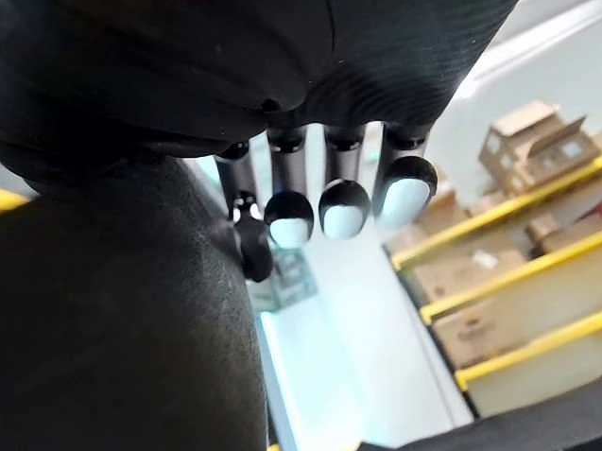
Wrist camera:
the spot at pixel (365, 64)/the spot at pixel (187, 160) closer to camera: the spot at pixel (365, 64)
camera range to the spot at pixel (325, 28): 52 mm
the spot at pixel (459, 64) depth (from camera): 62 mm
